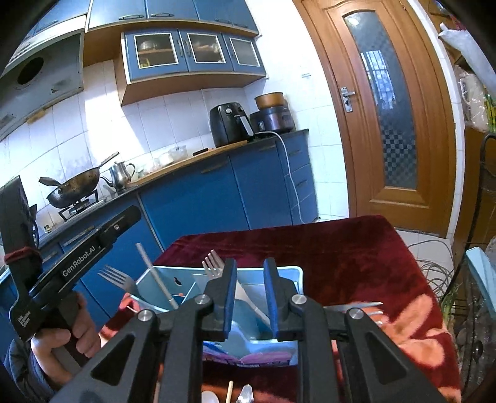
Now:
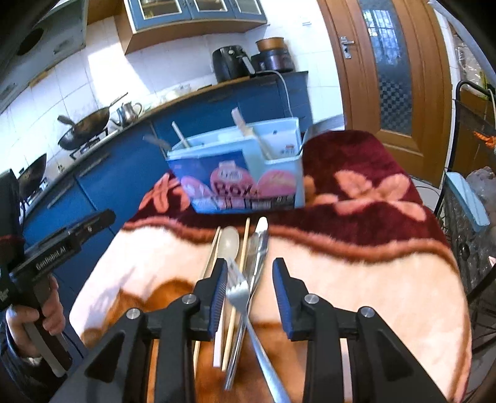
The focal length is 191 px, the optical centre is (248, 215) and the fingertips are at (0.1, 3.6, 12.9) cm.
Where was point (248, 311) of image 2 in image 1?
out of view
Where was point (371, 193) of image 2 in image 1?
[387, 330]
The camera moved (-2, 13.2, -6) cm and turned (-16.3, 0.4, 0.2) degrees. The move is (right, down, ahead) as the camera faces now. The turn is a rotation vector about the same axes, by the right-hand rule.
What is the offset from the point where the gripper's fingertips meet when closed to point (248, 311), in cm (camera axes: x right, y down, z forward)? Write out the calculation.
Match in image 1: out of view, so can't triangulate
Depth by eye ≈ 16.6 cm
Right of the camera ≈ 0.0 cm
Down from the camera ≈ 9.3 cm
From the fingertips = (right, down, depth) - fingertips = (0.0, 9.3, 16.6) - (0.1, 3.6, 12.9) = (-0.1, 5.7, 3.7) cm
If I closed now, would that point be between the fingertips? no
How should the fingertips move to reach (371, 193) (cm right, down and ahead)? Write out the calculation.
Match in image 1: (387, 330)
Lens distortion: too large to triangulate
Depth by eye ≈ 25.9 cm
Right of the camera ≈ 19.8 cm
Down from the camera ≈ -3.5 cm
From the fingertips = (right, down, depth) - fingertips = (19.8, -3.5, 25.9) - (0.1, 3.6, 12.9) = (19.7, -7.1, 13.0) cm
If I closed now, would that point be between the fingertips? no
